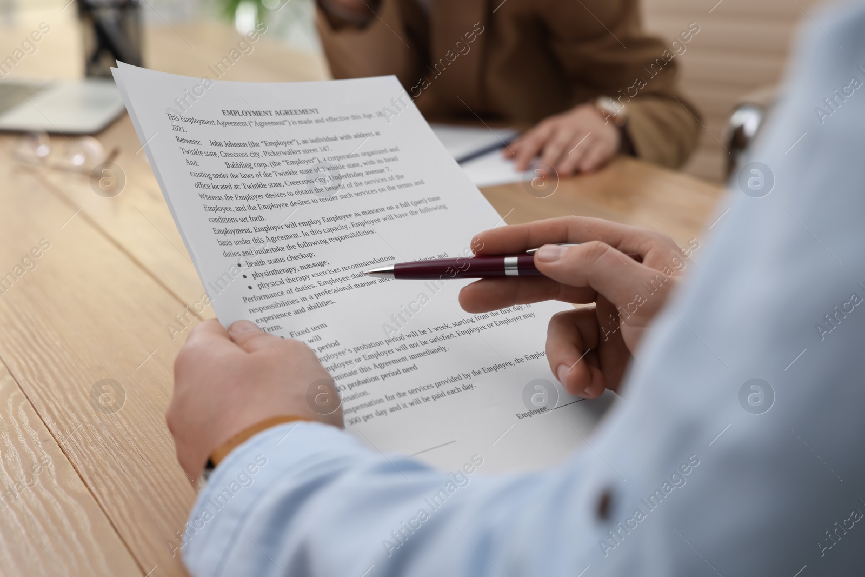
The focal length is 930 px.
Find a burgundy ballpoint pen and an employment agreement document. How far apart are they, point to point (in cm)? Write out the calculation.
Burgundy ballpoint pen: pixel (468, 265), depth ~ 42.8 cm
Employment agreement document: pixel (339, 224), depth ~ 44.3 cm
Difference in the image plane ~ 6.4 cm
Depth difference = 44.3 - 42.8 = 1.5 cm
Distance = sqrt(difference in the image plane**2 + depth difference**2) = sqrt(6.4**2 + 1.5**2) = 6.6 cm
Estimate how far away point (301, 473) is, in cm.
29.3
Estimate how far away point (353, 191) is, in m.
0.457
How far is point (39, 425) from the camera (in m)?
0.396
